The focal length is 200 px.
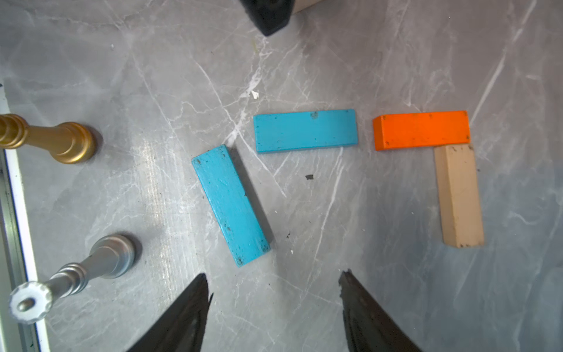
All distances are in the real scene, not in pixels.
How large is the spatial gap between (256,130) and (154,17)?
132mm

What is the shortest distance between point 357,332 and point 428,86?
0.222 m

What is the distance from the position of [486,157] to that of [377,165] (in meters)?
0.122

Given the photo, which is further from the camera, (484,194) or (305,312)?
(484,194)

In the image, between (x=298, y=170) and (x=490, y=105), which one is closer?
(x=298, y=170)

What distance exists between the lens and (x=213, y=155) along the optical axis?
0.160m

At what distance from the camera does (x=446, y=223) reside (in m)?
0.188

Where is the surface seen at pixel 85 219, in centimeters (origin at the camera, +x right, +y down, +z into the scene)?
(-15.4, 3.6, 16.0)

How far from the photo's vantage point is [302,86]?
7.30 inches

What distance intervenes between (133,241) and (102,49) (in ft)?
0.505

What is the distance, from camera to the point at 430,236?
7.56 inches

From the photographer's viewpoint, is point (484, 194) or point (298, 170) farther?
point (484, 194)

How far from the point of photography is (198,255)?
0.169 metres

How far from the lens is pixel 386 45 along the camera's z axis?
19.7 centimetres

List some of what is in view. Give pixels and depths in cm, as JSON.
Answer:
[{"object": "tan block", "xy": [458, 194], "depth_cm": 18.1}, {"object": "orange block", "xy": [422, 129], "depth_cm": 18.0}]

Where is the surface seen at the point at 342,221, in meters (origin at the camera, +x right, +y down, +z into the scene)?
(0.062, 0.042, 0.183)

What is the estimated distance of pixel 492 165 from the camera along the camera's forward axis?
0.204 meters

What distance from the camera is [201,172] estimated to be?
158 mm
